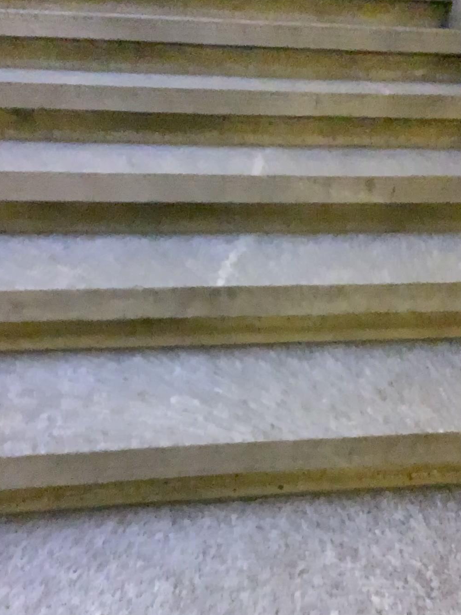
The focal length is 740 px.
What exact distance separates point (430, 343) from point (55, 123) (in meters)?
1.16

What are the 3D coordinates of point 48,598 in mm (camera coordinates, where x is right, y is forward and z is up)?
(-267, 1097, -427)

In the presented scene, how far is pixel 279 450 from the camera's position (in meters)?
1.26

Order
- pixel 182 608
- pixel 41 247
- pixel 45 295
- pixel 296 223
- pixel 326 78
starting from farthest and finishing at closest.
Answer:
pixel 326 78 → pixel 296 223 → pixel 41 247 → pixel 45 295 → pixel 182 608

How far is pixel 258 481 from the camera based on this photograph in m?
1.33

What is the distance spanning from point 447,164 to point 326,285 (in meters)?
0.67

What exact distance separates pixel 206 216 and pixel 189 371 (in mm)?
497

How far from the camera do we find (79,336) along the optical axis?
1523 millimetres

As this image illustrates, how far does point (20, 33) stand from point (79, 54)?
18 centimetres

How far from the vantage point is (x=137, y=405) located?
1316 mm

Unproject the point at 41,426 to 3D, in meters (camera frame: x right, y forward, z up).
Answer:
(-0.32, 1.25, -0.20)

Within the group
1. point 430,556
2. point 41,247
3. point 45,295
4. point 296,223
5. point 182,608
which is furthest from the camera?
point 296,223

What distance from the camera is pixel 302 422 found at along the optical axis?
4.22ft

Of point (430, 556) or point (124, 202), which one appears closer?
point (430, 556)

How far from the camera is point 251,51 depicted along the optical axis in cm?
237

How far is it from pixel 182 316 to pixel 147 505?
1.33ft

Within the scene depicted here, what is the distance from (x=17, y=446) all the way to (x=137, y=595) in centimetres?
30

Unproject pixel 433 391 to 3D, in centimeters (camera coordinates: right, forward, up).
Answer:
(39, 140, -16)

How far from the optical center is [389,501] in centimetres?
133

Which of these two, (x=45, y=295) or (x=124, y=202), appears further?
(x=124, y=202)

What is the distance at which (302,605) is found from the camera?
110 centimetres

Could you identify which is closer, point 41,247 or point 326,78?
point 41,247

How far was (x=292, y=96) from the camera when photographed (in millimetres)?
1995
